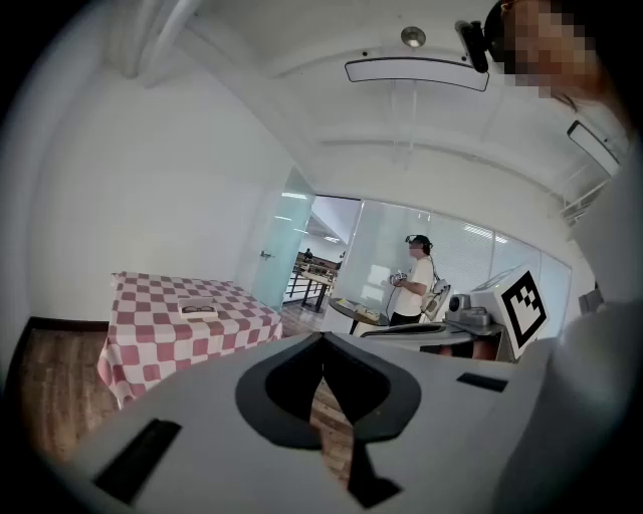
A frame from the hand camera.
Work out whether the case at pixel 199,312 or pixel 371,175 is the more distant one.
Pixel 371,175
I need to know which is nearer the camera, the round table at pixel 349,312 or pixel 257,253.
The round table at pixel 349,312
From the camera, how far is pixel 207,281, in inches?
37.3 in
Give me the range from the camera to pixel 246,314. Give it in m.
0.729 m
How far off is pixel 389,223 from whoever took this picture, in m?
2.227 m
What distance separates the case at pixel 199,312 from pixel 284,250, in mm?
1978 mm
